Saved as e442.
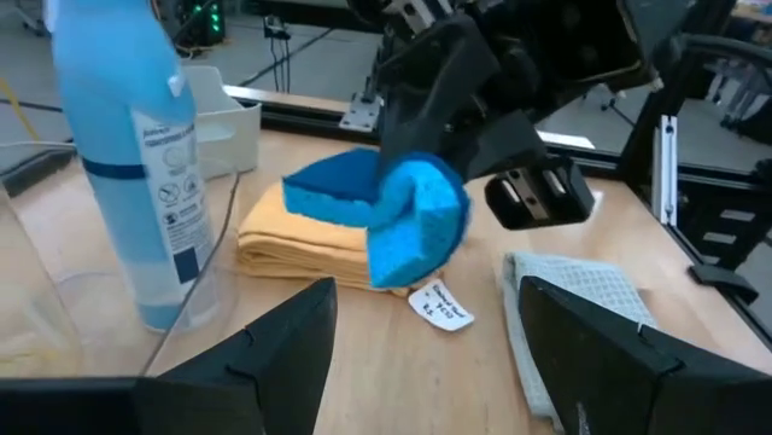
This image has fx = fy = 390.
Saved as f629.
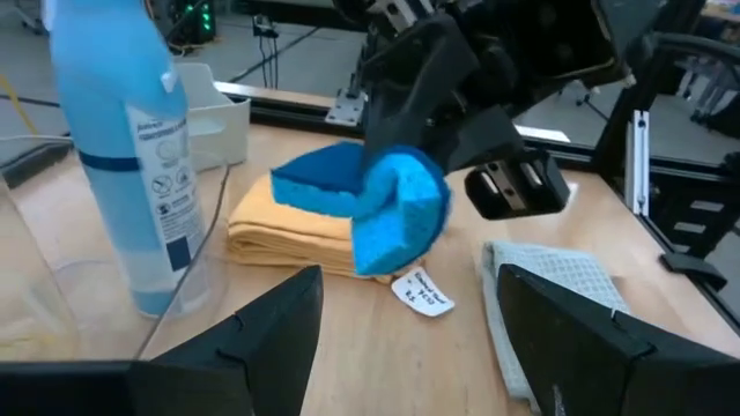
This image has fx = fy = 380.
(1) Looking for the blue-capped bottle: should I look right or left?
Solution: left
